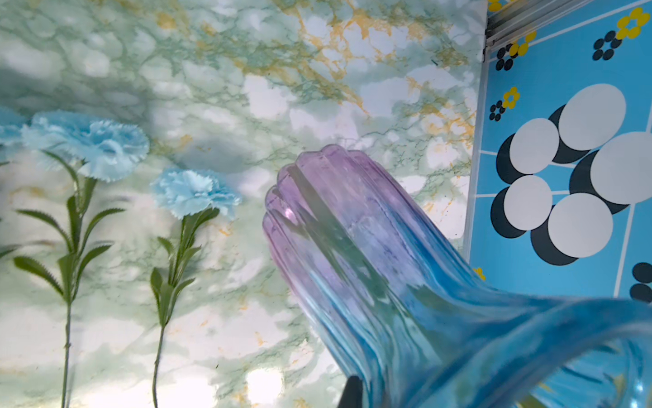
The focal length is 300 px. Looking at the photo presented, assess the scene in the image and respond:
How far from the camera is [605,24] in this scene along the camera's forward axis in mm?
357

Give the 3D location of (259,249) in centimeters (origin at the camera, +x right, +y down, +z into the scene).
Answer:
(-7.2, 4.9, 35.4)

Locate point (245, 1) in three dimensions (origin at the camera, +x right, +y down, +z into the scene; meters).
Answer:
(-0.082, -0.199, 0.345)

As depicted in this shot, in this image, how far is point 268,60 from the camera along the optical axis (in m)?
0.355

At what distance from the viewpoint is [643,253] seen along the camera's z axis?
29.0cm

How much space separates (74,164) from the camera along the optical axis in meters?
0.271

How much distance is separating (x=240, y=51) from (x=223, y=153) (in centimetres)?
10.3

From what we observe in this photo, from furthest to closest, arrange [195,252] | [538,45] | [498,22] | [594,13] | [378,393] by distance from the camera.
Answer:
[498,22], [538,45], [594,13], [195,252], [378,393]

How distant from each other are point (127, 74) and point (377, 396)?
33.8 centimetres

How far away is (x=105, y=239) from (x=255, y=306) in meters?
0.152

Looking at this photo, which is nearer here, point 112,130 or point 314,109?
point 112,130

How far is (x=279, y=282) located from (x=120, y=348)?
15.5 centimetres

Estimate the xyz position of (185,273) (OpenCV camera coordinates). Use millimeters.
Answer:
(-140, 67, 328)

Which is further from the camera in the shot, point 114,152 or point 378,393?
point 114,152

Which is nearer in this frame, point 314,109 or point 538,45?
point 314,109

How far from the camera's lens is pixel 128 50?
312mm

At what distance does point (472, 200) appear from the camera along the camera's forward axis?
1.700 feet

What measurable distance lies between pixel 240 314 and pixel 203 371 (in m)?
0.064

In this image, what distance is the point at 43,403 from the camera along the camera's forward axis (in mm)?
292

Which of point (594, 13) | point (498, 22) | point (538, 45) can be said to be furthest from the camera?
point (498, 22)

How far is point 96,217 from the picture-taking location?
296 mm

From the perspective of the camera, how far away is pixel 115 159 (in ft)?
0.872

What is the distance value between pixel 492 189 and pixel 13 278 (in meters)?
0.581
